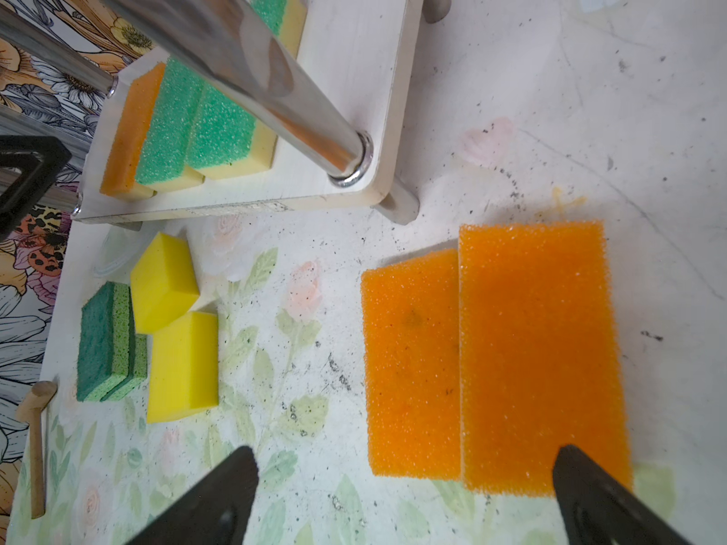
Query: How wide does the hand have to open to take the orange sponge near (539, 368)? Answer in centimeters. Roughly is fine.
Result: 7 cm.
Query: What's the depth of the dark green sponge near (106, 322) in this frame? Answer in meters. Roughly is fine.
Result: 0.35 m.
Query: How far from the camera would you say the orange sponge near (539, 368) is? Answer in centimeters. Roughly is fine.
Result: 14 cm.
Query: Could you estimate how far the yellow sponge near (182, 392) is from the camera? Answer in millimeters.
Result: 275 mm.
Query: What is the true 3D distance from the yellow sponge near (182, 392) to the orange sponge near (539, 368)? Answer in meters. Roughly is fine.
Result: 0.30 m.
